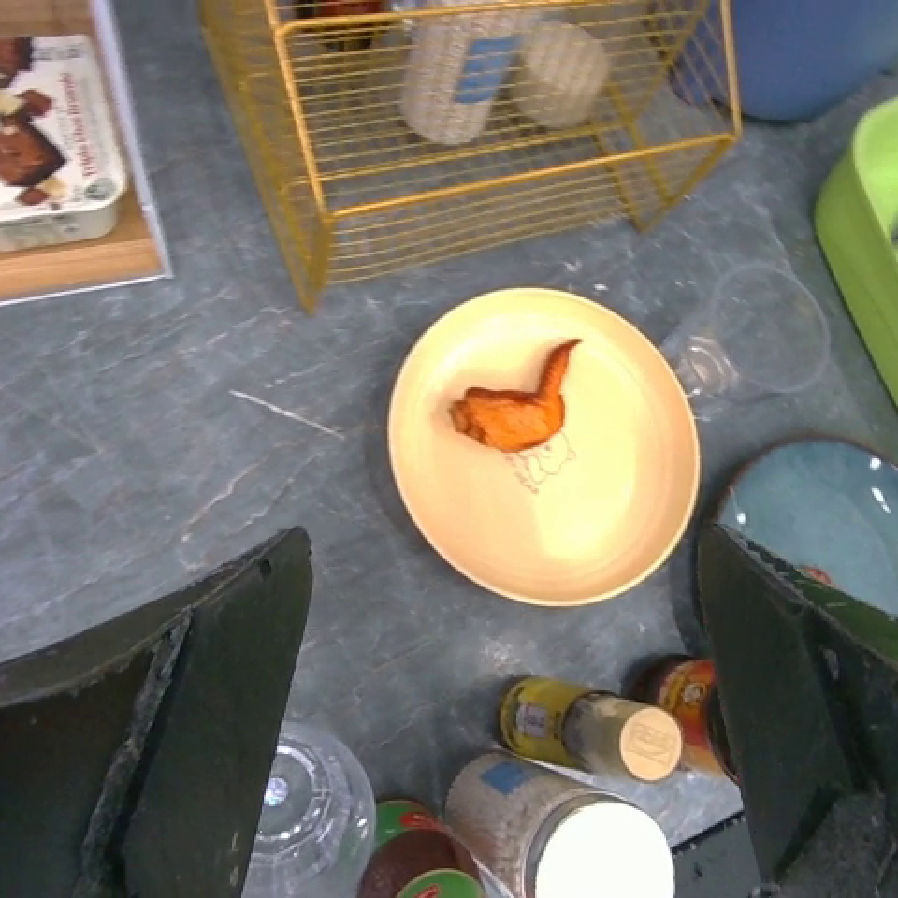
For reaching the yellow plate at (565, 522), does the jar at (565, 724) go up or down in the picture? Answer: up
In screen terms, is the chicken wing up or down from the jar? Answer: up
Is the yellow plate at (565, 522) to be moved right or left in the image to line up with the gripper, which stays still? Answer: left
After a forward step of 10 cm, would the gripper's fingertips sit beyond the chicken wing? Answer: no
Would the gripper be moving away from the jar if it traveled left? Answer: yes
